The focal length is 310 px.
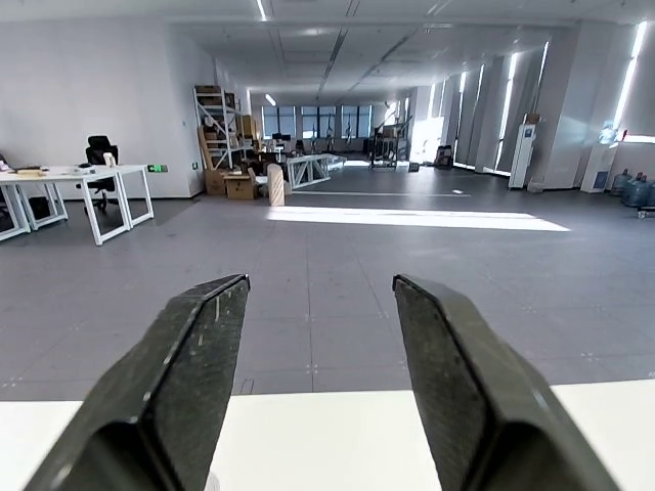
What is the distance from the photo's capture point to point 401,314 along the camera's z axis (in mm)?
97

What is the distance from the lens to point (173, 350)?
2.34 inches

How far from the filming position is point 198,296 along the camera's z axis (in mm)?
74

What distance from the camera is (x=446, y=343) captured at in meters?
0.065

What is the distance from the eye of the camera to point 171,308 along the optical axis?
70mm

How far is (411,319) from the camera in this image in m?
0.087

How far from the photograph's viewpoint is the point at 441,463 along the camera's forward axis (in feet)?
0.227

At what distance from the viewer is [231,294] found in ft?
0.280

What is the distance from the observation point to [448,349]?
2.55 inches
